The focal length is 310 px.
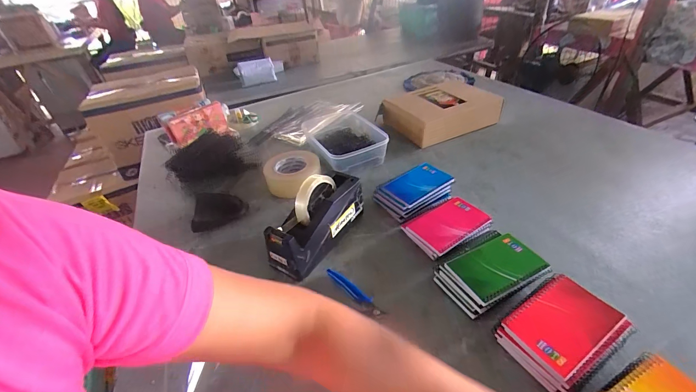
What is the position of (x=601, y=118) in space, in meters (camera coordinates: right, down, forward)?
(0.761, -0.233, 0.932)

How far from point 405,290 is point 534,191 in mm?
369

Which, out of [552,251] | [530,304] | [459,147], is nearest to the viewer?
[530,304]

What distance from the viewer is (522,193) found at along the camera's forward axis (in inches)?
25.33

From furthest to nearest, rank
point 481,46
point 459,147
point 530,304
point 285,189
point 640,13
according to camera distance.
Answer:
point 481,46
point 640,13
point 459,147
point 285,189
point 530,304

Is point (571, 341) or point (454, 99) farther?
point (454, 99)

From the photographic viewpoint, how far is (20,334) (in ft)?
0.47

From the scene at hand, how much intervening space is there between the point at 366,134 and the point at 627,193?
0.58 meters

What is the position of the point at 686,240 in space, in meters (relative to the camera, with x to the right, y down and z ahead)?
(0.580, 0.076, 0.533)

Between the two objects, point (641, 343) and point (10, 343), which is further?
point (641, 343)

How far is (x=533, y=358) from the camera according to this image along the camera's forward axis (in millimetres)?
367

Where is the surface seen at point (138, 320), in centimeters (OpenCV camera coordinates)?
(-12.5, 7.4, 18.5)

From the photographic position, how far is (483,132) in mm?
885

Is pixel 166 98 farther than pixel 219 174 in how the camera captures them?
Yes

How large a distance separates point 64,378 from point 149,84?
75.43 inches

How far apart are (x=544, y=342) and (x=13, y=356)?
460 mm

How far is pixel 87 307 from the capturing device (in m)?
0.17

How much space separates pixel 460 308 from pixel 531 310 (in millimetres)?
90

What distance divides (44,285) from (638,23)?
236.6cm

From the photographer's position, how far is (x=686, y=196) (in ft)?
2.04

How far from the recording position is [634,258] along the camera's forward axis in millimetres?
511

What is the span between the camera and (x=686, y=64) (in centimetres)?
142.6

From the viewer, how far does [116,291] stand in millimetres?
180
